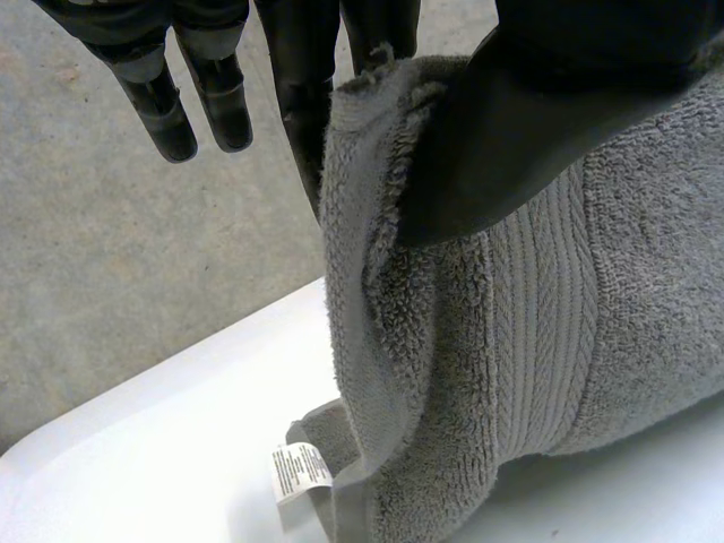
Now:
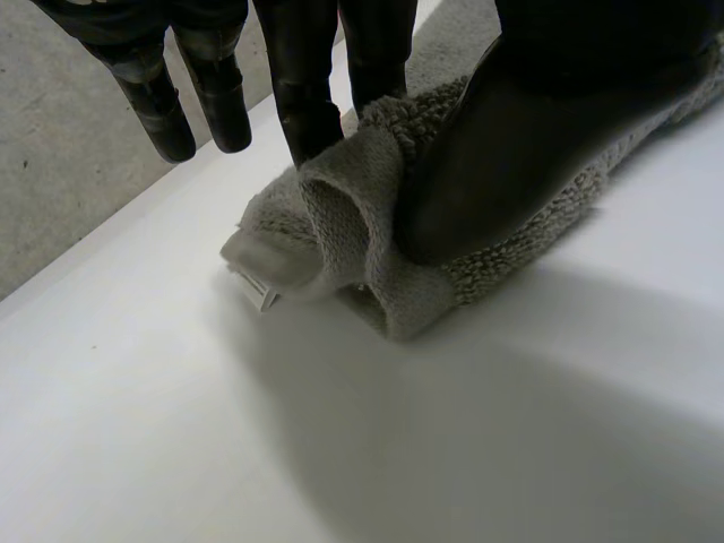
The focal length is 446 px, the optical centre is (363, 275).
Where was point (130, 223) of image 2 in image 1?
[270, 329]
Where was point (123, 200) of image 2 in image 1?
[261, 304]
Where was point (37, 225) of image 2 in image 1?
[199, 312]
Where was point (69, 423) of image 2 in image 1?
[234, 488]
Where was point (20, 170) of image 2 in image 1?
[202, 272]
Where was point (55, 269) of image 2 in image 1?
[206, 351]
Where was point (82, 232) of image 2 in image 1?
[226, 322]
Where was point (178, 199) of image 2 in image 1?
[311, 321]
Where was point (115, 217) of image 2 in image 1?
[255, 318]
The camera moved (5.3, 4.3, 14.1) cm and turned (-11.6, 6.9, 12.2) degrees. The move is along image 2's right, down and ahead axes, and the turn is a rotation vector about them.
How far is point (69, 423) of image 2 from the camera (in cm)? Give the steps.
In image 1: (234, 488)
Lens distortion: small
Corrected for the turn = (234, 488) rotated by (11.6, -6.9, -12.2) degrees = (224, 418)
Parallax in x = 224 − 69 = 155 px
Pixels from centre = 224 − 363 = -139 px
Depth = (focal length × move right − pixels from centre × move ahead) / parallax = (446 × 5.3 − (-139) × 14.1) / 155 = (2363.8 − (-1959.9)) / 155 = 4323.7 / 155 = 27.9 cm
